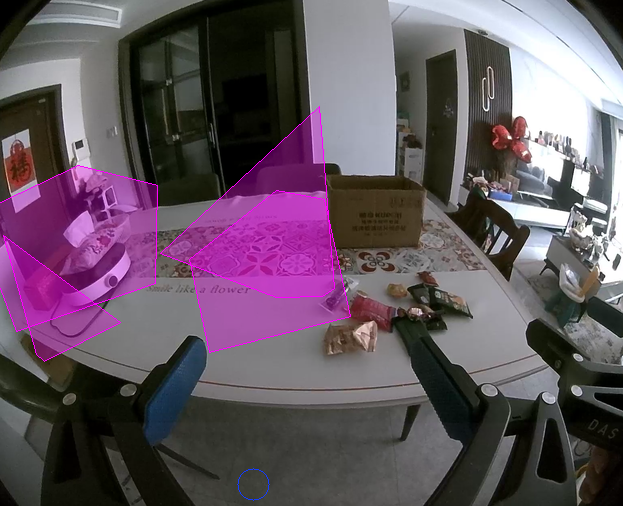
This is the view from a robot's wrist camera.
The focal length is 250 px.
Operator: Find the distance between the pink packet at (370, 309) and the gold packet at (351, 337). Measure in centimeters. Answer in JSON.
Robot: {"value_cm": 7.9}
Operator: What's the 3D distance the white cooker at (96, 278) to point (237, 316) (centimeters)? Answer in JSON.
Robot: {"value_cm": 40.8}
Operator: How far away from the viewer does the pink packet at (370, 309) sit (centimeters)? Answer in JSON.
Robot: {"value_cm": 40.0}
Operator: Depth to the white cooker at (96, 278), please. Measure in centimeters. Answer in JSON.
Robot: {"value_cm": 44.5}
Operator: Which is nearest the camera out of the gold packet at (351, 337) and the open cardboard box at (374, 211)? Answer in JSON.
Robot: {"value": "gold packet"}
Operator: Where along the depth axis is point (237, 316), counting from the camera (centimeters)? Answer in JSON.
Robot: {"value_cm": 43.3}
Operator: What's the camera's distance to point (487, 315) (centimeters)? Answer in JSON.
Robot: {"value_cm": 38.4}
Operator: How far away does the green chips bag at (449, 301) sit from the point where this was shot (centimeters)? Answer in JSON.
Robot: {"value_cm": 39.6}
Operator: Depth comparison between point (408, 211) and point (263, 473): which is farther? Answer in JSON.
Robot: {"value": "point (263, 473)"}
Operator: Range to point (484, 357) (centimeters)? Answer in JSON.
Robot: {"value_cm": 30.8}
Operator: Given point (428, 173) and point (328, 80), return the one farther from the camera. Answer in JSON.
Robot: {"value": "point (428, 173)"}
